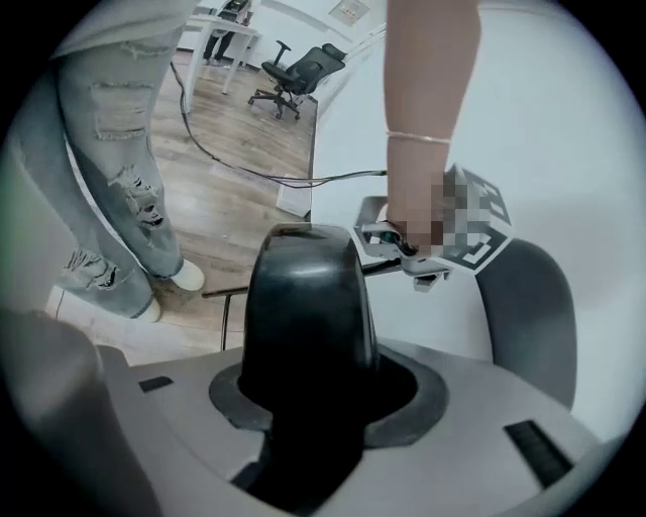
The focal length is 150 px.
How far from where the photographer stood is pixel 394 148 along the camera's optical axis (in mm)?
114

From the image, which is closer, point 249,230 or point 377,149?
point 377,149

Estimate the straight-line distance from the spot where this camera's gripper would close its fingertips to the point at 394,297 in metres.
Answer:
0.347

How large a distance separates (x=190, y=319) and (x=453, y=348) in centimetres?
78.2

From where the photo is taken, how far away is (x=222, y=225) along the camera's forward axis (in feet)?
1.974

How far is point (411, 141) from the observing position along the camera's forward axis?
9.8 centimetres

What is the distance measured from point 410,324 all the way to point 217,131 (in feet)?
4.639

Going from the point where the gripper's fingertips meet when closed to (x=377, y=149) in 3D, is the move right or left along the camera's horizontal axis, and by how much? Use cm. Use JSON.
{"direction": "right", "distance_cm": 23.3}

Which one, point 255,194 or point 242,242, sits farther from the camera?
point 255,194

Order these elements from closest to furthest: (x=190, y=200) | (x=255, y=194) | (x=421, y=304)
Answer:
(x=421, y=304), (x=190, y=200), (x=255, y=194)

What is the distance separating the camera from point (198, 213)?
547 mm

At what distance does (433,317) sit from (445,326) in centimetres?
3.5

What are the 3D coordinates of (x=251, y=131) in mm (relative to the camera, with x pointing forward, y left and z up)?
(895, 548, 952)

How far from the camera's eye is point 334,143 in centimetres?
87.8

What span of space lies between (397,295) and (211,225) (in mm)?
755

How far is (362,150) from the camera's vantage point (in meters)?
0.629

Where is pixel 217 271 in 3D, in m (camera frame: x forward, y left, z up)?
(0.537, 0.427, -0.055)

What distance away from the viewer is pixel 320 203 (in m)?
0.812

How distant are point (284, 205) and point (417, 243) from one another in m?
0.778

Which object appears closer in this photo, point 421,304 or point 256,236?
point 421,304

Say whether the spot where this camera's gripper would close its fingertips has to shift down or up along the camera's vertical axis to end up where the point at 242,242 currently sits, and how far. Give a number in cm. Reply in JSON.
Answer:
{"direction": "up", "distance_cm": 11.8}

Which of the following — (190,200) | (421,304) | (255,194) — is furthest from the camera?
(255,194)

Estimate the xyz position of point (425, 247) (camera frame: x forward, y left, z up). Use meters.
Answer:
(0.153, -0.113, 0.011)

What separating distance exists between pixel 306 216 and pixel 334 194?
0.771 ft

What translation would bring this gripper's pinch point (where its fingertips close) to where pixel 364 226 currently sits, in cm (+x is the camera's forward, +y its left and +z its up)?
(7.8, -5.8, 9.1)

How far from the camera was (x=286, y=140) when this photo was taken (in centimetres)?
109.3

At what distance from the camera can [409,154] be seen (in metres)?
0.106
